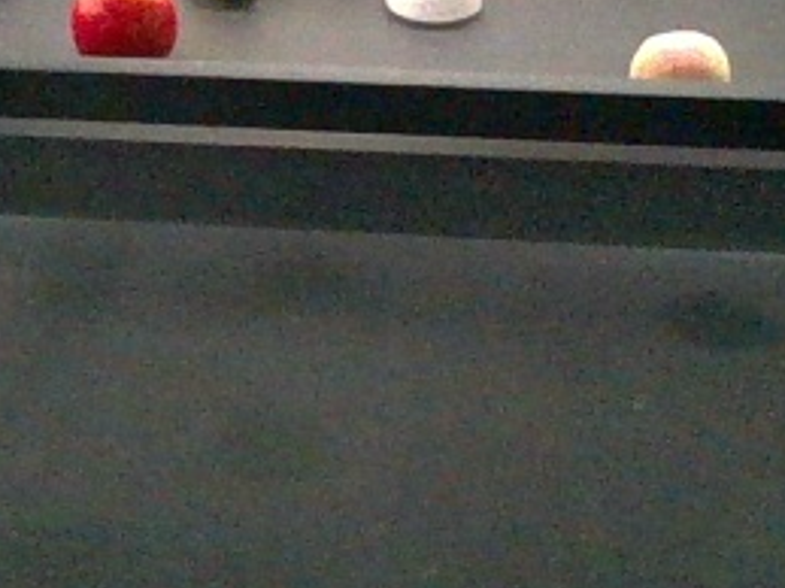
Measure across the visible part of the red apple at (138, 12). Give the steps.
Physical span ≈ 9.0 cm
Endpoints: (74, 12), (177, 12)
Span in the image = 177 − 74 = 103 px
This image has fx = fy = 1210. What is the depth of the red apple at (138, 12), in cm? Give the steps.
Depth = focal length × physical span / span in the image = 1210 × 9.0 / 103 = 105.7 cm
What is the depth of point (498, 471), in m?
0.670
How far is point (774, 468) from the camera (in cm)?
66.7
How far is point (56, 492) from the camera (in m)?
0.658
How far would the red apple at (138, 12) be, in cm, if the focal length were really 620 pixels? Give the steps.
Depth = focal length × physical span / span in the image = 620 × 9.0 / 103 = 54.2 cm
